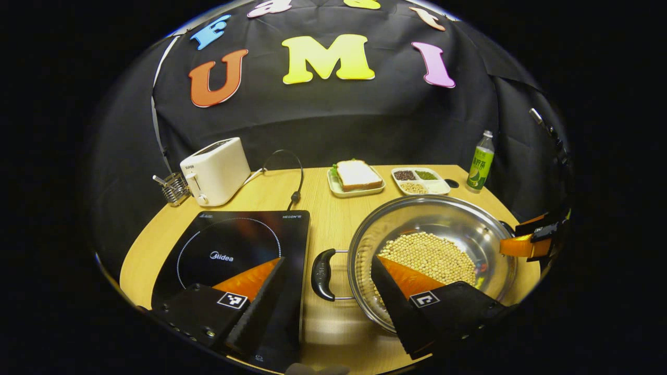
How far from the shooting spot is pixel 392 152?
0.630 m

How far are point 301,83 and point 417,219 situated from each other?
1.979 feet

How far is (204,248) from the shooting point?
0.204 meters

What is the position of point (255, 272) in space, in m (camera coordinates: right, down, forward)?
(-0.060, 0.074, 0.107)

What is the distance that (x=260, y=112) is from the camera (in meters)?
0.525

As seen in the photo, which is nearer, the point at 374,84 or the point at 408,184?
the point at 408,184

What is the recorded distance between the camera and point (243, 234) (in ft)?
0.802

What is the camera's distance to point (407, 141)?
60.4 cm

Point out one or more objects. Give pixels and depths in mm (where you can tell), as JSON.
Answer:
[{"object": "black induction cooktop", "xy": [234, 247], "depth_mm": 216}, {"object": "sandwich", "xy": [357, 178], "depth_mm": 418}, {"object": "green bottle", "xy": [480, 162]}, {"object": "white toaster", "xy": [214, 171], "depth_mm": 344}, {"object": "steel pot", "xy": [458, 221], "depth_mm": 231}, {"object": "wire utensil holder", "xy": [172, 188]}]

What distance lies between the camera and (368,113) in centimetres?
54.7

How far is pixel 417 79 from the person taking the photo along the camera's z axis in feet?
1.472

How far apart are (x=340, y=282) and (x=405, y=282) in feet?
0.466

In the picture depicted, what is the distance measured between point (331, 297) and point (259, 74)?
2.431 feet

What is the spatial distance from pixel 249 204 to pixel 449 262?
1.521ft

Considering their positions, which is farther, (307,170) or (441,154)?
(441,154)

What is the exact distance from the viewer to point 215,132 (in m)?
0.534

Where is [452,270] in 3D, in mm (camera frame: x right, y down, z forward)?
(183, 139, 176)

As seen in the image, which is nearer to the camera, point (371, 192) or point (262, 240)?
point (262, 240)
